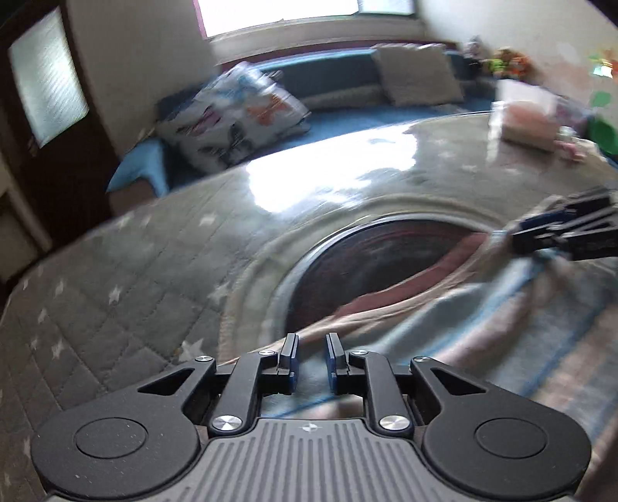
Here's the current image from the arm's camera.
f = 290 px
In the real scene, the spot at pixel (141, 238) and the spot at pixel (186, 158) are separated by 40.6 inches, point to point.
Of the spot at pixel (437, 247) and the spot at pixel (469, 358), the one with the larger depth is the spot at pixel (437, 247).
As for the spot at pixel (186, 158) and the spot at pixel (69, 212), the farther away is the spot at pixel (69, 212).
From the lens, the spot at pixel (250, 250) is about 10.2 inches away.
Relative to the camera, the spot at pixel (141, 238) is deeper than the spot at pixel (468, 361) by 5.9 inches.
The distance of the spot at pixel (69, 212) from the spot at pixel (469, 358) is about 89.9 inches.
